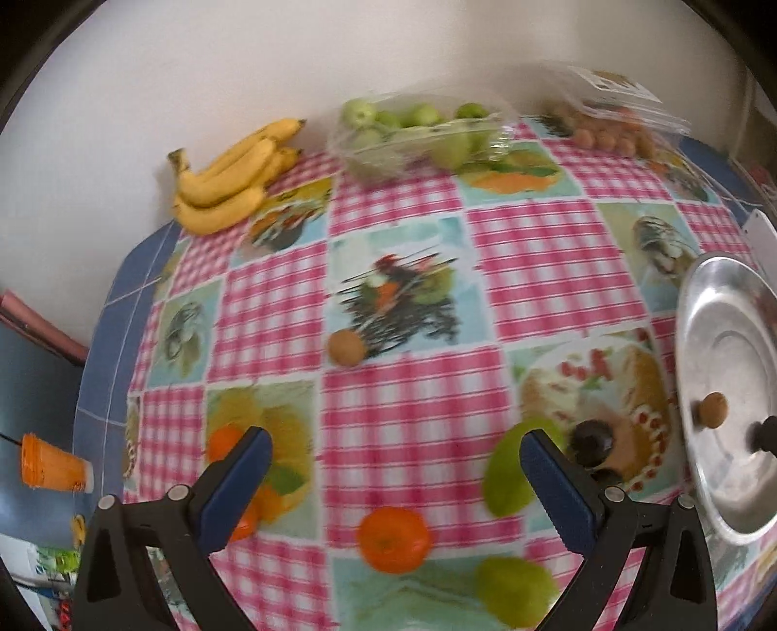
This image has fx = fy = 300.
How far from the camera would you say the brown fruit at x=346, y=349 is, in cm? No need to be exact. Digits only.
19
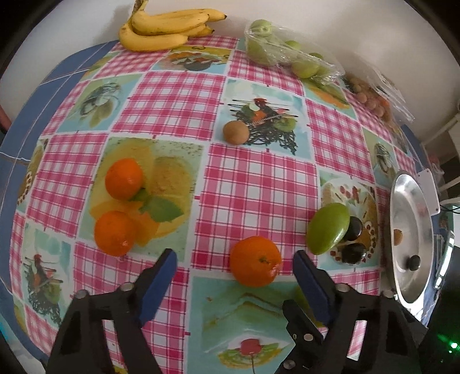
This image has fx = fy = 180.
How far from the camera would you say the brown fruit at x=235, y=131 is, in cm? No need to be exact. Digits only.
16
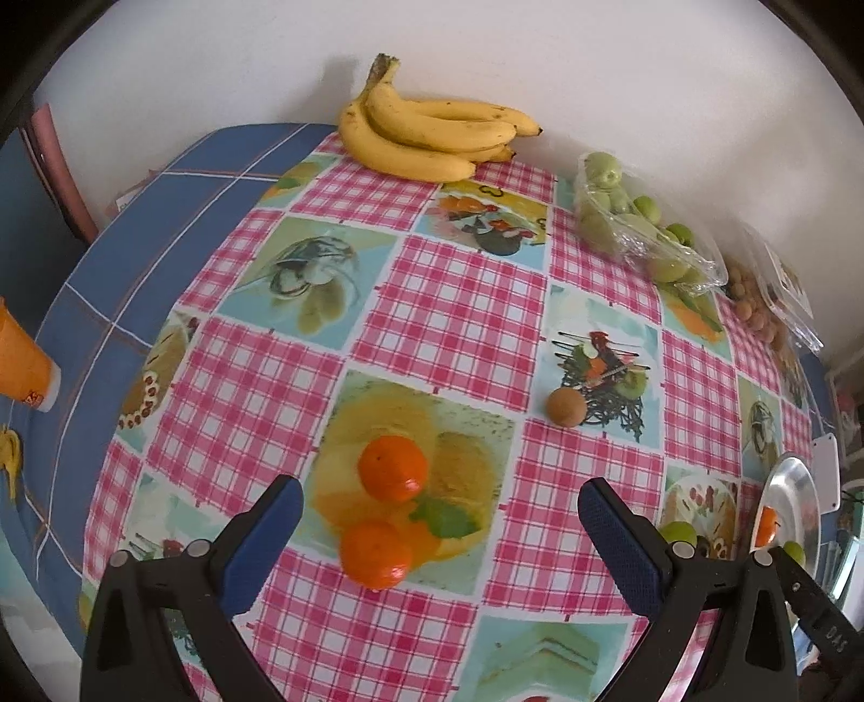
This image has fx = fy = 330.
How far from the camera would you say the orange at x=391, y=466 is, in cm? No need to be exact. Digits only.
16
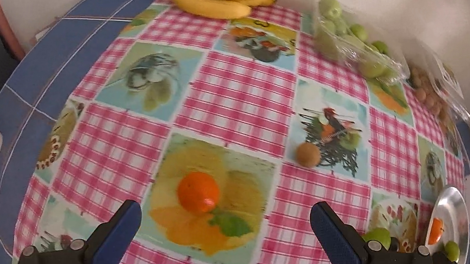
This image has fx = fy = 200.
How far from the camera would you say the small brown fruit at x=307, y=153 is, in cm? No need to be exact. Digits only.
19
